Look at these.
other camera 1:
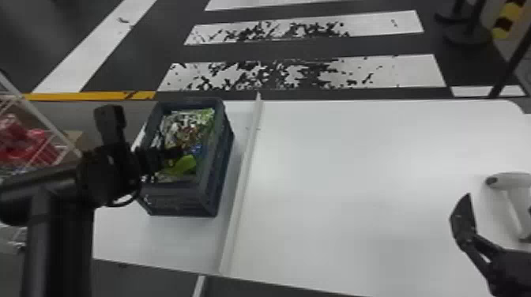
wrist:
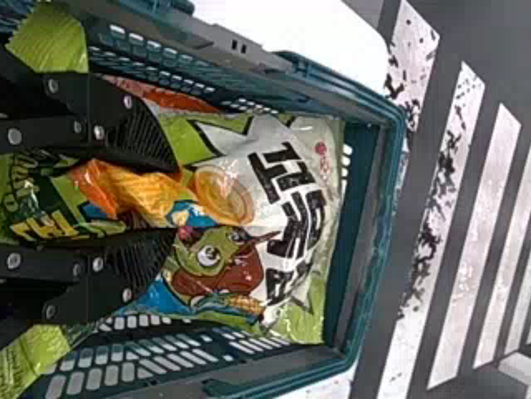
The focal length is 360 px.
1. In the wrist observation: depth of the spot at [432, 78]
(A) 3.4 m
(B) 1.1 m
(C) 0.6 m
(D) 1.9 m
D
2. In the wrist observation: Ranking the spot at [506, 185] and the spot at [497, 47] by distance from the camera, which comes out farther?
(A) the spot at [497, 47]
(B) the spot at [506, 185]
B
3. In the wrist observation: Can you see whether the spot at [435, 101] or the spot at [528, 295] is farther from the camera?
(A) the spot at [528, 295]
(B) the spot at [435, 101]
A
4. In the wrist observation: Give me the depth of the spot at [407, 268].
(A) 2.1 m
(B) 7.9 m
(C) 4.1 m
A
